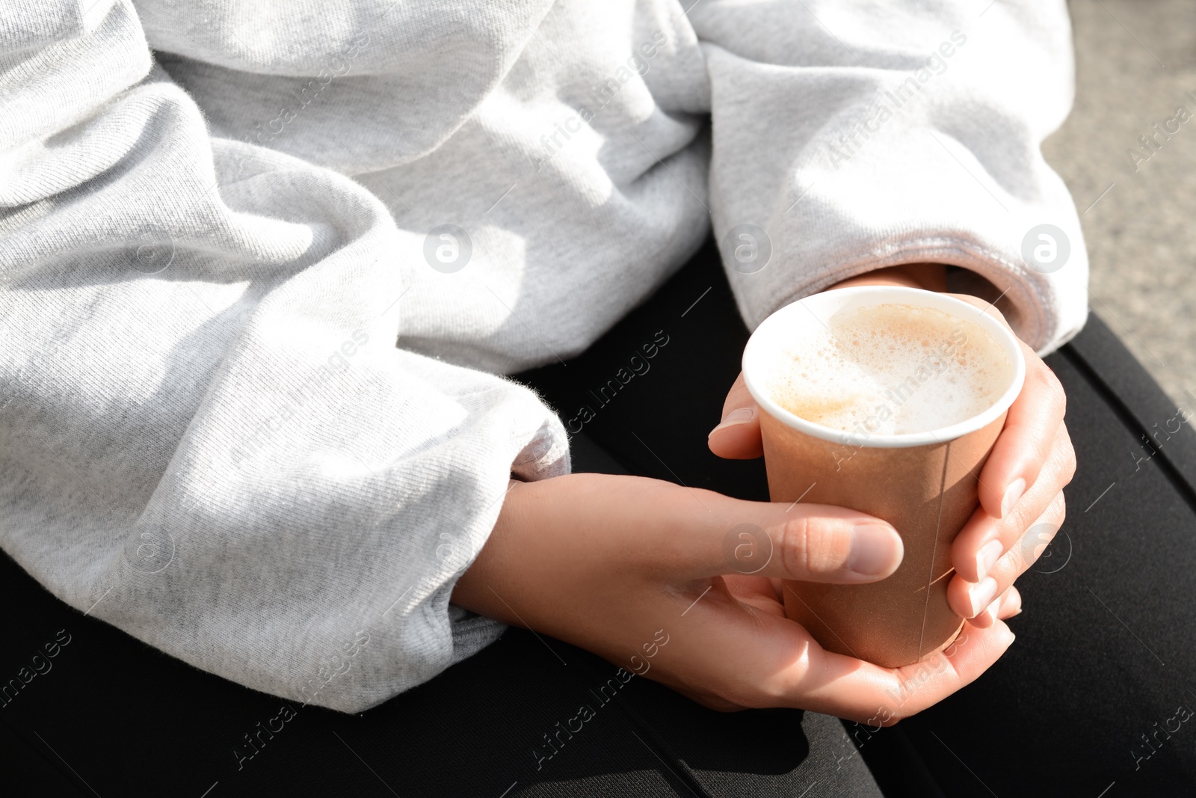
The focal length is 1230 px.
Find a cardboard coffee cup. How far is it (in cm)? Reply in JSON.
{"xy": [879, 480], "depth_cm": 32.7}
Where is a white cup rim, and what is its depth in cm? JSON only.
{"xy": [884, 298], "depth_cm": 35.8}
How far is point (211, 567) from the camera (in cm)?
35.6
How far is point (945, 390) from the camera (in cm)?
34.4
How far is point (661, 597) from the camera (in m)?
0.35
